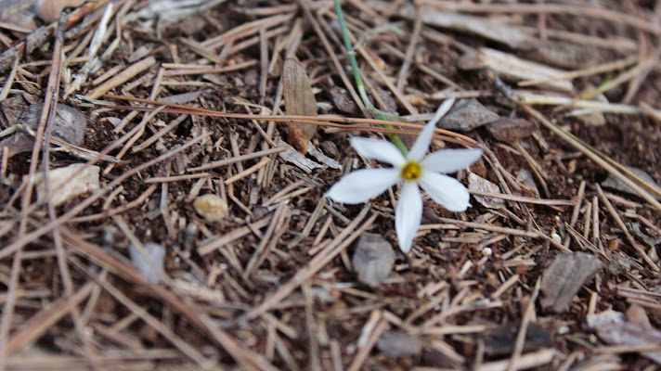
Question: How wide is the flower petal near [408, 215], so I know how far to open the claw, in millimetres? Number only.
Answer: 5

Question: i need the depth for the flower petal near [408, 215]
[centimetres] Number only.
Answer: 14.5

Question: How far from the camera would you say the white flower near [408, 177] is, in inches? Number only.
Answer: 5.8

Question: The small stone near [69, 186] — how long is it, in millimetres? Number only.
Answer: 12

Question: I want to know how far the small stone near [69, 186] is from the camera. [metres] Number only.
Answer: 0.143

